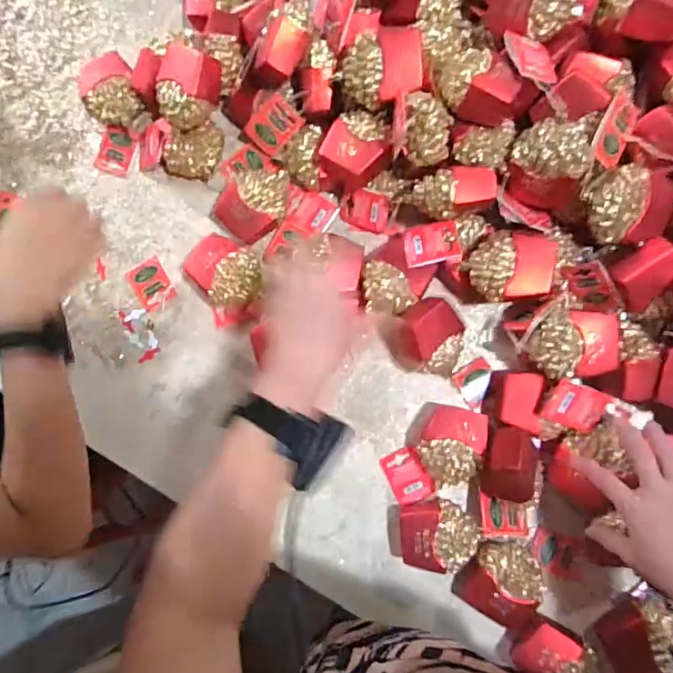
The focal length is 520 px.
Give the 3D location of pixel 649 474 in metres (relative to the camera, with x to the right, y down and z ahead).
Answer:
(0.289, 0.128, 0.488)

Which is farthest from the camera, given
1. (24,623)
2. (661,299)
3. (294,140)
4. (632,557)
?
(24,623)

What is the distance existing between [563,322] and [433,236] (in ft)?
0.541

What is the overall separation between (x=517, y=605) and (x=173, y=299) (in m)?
0.522

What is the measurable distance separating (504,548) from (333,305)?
32.6 centimetres

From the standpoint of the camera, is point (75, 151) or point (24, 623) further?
point (24, 623)

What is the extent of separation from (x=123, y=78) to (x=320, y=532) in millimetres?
583

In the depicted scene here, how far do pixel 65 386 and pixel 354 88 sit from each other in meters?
0.419

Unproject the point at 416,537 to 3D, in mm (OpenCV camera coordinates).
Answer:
(86, 217, 562)

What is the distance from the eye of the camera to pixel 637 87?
58.4 cm

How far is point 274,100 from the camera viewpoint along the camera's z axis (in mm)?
604

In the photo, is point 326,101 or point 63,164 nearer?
point 326,101

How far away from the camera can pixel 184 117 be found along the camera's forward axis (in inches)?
23.29

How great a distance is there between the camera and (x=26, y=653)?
4.659 ft

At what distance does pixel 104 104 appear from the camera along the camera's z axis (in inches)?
24.97

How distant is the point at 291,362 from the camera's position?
61.9 centimetres

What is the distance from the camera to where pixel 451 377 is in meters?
0.611

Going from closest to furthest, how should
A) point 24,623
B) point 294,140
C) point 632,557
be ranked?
point 632,557
point 294,140
point 24,623

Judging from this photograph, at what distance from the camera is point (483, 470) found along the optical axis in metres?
0.559

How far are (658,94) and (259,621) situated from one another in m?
0.955

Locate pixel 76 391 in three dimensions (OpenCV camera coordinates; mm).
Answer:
(-313, 67, 623)

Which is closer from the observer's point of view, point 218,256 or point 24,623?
point 218,256

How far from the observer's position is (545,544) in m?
0.583
